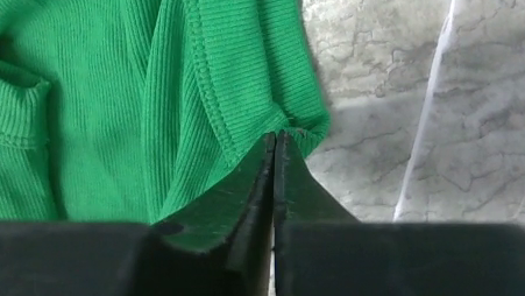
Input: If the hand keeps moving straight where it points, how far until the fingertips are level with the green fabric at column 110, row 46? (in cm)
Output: 3.7 cm
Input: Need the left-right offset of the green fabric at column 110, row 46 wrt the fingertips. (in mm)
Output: 62 mm left
